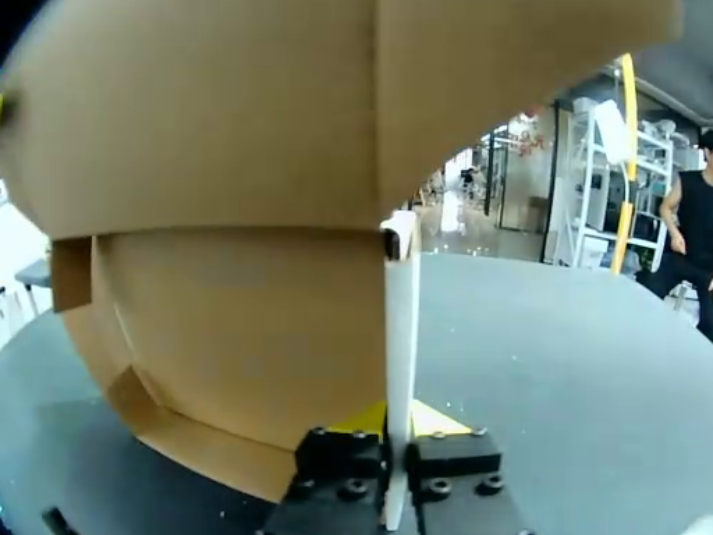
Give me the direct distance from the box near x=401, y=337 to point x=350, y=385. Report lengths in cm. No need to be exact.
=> approx 6 cm
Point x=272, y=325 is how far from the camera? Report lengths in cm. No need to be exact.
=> Roughly 11 cm.
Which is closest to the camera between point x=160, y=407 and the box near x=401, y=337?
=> The box near x=401, y=337, it seems.
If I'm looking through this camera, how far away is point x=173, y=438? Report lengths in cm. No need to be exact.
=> The camera is 15 cm from point x=173, y=438.
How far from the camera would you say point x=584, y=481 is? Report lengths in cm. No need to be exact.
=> Around 10 cm.
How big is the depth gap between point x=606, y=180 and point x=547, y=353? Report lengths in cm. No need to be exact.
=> Just about 169 cm.
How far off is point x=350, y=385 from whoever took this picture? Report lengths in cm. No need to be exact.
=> I'd say 11 cm.
